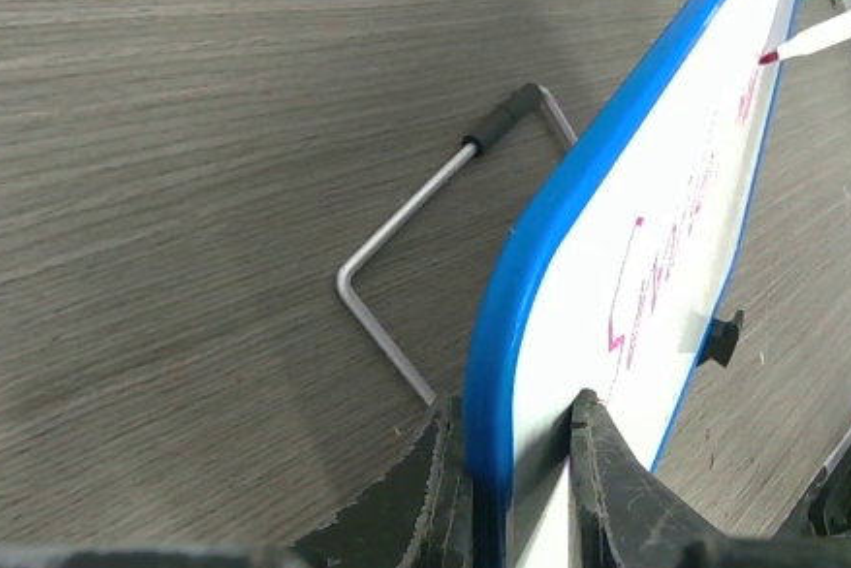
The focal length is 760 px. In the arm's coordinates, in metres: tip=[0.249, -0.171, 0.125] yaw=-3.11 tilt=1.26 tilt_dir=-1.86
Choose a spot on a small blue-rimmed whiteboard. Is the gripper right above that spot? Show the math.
Small blue-rimmed whiteboard: pixel (613, 270)
Where the gripper would land: (248, 450)
Error right in the picture ≈ 0.004 m
Error up in the picture ≈ 0.026 m
Picture right, in the arm's axes = (cos(yaw), sin(yaw)) = (cos(-3.11), sin(-3.11)) = (-1.000, -0.032)
Picture up, in the arm's axes = (-sin(yaw), cos(yaw)) = (0.032, -1.000)
Move = error right × picture right + error up × picture up = 0.004 × (-1.000, -0.032) + 0.026 × (0.032, -1.000) = (-0.003, -0.026) m
Target = tip + move = (0.249, -0.171) + (-0.003, -0.026) = (0.246, -0.197) m
Length of the move = √((-0.003)² + (-0.026)²) = 0.026 m
Lined up (within 0.02 m)? 0.026 ≥ 0.02, so no
